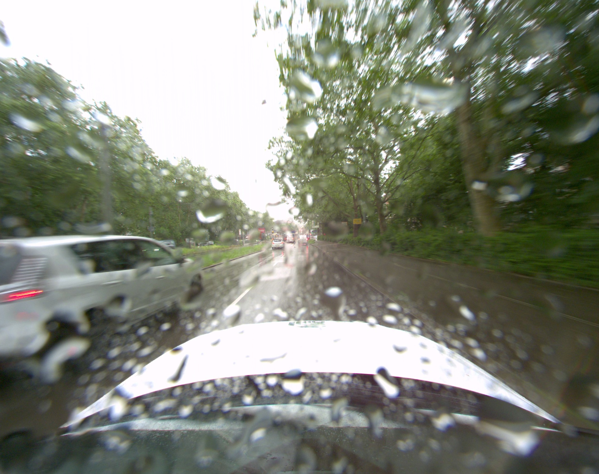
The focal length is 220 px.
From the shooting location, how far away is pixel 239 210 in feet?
219

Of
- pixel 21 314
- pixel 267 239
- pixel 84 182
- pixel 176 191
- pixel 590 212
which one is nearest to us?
pixel 21 314

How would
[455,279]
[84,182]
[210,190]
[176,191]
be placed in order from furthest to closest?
[210,190]
[176,191]
[84,182]
[455,279]

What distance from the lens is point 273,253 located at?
30.9m

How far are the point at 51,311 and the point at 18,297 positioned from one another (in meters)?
0.28

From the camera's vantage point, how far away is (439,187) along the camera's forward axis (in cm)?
3116

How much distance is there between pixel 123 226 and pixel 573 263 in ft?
163

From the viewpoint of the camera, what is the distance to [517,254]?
6.74 meters

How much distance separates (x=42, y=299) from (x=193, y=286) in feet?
9.93

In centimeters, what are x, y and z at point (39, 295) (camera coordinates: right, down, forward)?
(-271, 61, 230)

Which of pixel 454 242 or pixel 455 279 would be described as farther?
pixel 454 242

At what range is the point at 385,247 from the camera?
1728 cm

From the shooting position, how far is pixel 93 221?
33.7 metres

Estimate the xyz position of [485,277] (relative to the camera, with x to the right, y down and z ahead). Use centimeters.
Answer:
(530, 120, 653)

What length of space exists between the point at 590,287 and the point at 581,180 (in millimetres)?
5457

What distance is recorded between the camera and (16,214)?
21.0 metres

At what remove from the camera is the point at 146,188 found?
108ft

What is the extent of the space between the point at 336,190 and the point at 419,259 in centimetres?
2459

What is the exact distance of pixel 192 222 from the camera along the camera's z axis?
64.3 meters

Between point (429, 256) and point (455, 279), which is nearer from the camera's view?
point (455, 279)

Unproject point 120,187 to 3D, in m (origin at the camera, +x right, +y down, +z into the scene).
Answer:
(-21.97, -5.72, 26.81)

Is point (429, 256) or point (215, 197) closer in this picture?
point (429, 256)

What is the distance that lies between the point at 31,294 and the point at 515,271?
33.1 ft
